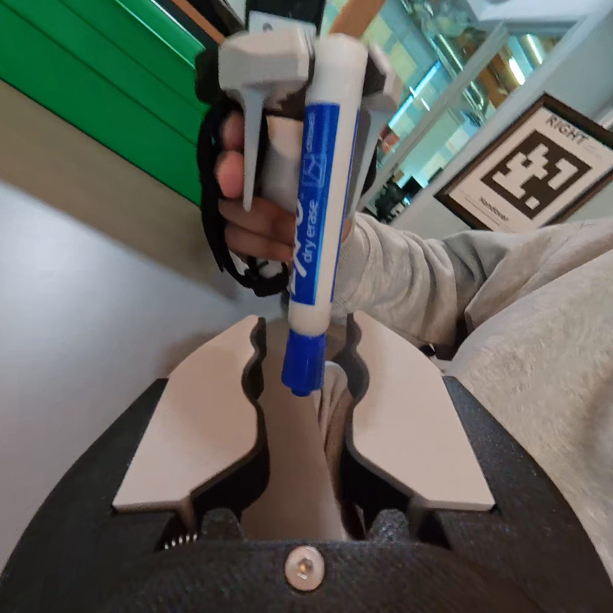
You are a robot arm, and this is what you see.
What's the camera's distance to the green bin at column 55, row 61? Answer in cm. 28.2 centimetres or so.
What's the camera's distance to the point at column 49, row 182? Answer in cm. 23.5 centimetres or so.
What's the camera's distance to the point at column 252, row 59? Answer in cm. 11.5 centimetres or so.
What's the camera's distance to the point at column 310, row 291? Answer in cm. 12.1 centimetres or so.
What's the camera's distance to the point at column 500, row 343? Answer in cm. 28.3 centimetres or so.
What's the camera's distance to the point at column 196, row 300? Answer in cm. 24.5 centimetres or so.
